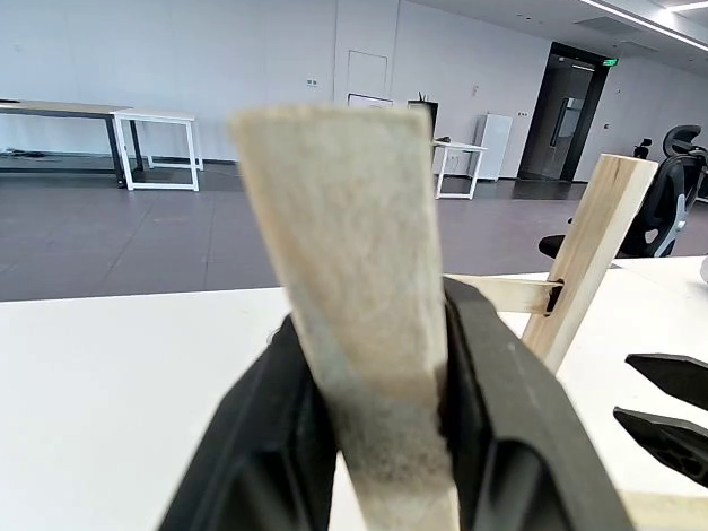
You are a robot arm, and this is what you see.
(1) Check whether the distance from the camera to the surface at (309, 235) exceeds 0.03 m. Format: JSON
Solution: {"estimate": true}
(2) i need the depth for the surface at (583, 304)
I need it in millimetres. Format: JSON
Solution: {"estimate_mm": 225}
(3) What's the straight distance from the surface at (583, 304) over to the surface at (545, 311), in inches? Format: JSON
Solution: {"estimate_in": 0.9}
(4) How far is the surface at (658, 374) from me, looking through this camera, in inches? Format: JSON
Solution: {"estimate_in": 7.3}
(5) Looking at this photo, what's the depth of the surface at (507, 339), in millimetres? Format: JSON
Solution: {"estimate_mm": 61}
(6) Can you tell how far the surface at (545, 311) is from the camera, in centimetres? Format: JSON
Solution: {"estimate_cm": 23.5}
